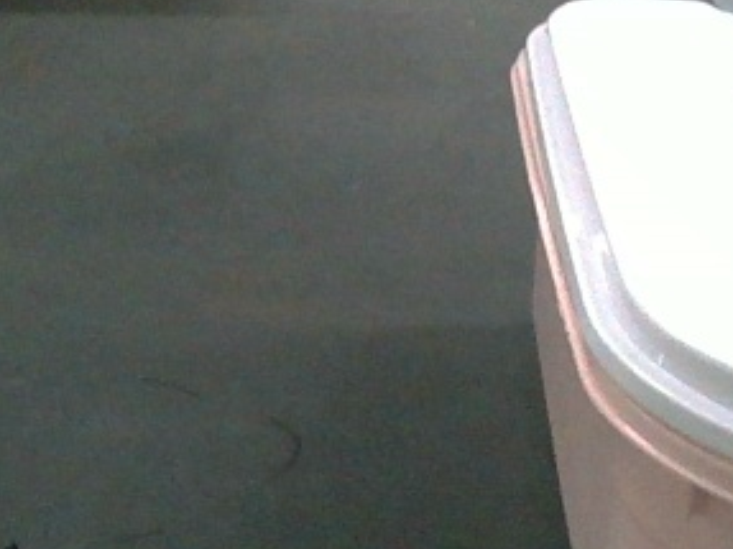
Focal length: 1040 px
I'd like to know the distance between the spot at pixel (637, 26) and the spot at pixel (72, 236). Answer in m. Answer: Straight line: 0.359 m.
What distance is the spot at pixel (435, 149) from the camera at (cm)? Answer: It's roughly 76.8 cm from the lens.
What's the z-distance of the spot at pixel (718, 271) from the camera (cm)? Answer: It's 26.3 cm away.
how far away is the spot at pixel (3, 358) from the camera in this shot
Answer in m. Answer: 0.508 m, roughly.
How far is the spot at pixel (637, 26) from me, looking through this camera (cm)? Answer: About 45.3 cm.
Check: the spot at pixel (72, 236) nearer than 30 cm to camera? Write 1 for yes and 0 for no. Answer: 0
